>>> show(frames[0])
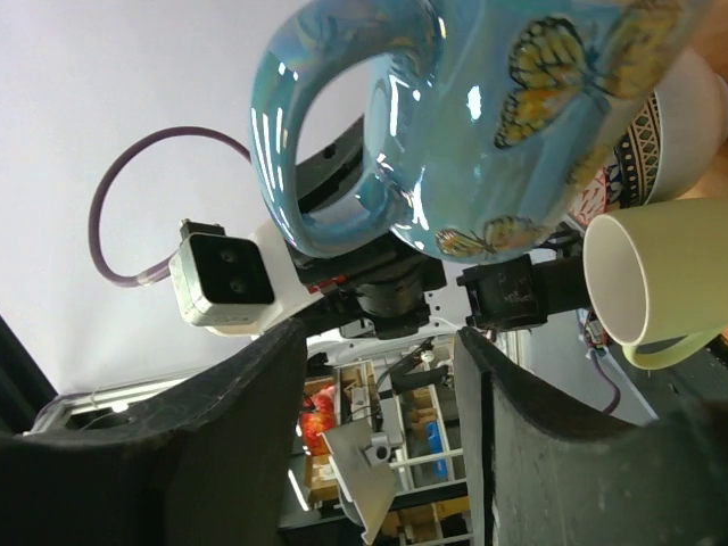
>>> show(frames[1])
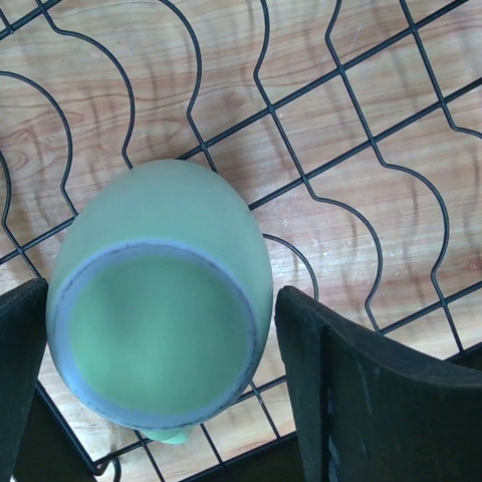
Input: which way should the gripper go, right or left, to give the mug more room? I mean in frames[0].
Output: left
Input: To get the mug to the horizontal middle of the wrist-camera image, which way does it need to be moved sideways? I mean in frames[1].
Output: right
